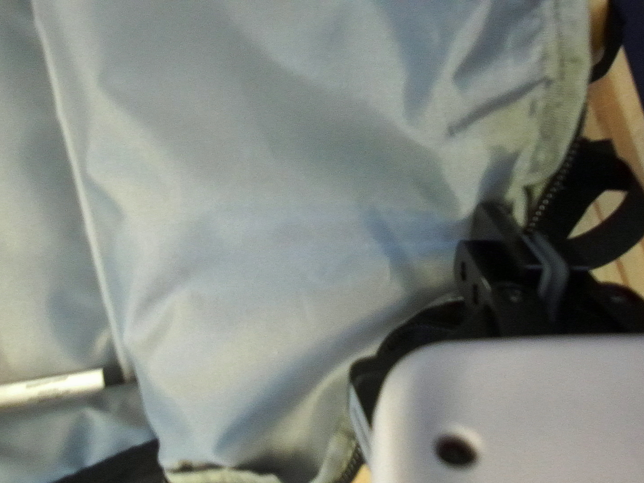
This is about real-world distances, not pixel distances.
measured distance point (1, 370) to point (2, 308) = 3.0cm.
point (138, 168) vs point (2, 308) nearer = Point (138, 168).
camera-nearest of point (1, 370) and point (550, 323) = Point (550, 323).
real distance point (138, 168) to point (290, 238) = 6.4cm.
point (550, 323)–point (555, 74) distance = 9.0cm.
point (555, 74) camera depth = 15.5cm.
